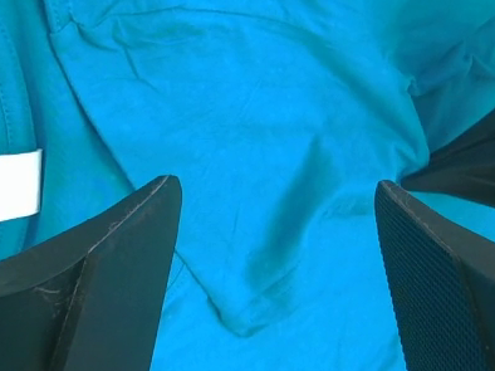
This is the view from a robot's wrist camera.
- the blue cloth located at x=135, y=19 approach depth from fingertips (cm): 8
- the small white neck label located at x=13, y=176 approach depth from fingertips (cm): 2
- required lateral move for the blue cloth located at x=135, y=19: left
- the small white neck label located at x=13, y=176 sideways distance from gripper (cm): 10 to the left
